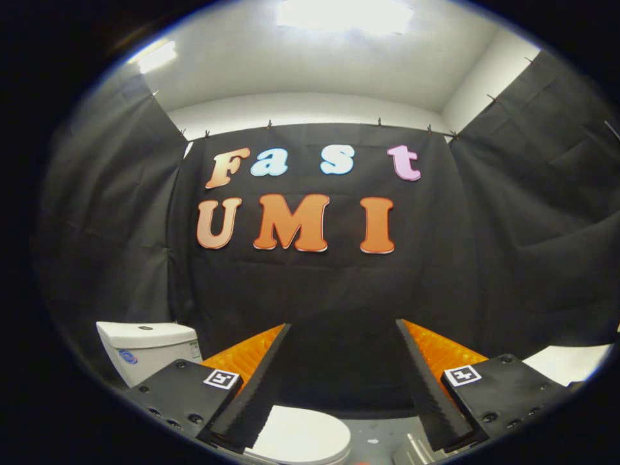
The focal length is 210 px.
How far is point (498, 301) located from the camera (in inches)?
26.81

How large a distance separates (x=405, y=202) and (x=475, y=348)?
41.49 inches

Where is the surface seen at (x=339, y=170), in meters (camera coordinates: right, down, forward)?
(0.163, -0.420, 1.195)

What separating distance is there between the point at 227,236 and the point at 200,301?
0.492 metres

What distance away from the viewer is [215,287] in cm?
110.9

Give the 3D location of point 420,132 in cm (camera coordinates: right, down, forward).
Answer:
(75.9, -85.5, 122.5)

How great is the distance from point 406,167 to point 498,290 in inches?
38.20

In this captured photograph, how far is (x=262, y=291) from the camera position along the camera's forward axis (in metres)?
1.044

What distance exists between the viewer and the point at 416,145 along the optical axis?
1.187m

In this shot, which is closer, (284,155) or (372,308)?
(372,308)

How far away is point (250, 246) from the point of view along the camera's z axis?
1.130 meters

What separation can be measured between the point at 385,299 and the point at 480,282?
1.802 feet

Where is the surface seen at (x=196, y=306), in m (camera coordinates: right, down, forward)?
(-0.755, 0.520, 1.140)

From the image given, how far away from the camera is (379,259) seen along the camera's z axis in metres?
1.001

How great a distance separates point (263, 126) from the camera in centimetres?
147.8

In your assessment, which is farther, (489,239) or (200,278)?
(200,278)

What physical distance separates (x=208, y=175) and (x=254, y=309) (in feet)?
3.526

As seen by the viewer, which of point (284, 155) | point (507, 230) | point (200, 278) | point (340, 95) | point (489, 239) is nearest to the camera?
point (507, 230)

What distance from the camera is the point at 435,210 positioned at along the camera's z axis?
3.348 feet

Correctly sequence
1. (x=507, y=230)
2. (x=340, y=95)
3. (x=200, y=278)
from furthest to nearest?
(x=340, y=95) → (x=200, y=278) → (x=507, y=230)

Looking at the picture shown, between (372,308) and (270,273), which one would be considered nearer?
(372,308)

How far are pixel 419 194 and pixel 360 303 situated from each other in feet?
2.533

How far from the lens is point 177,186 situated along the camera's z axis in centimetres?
131.8
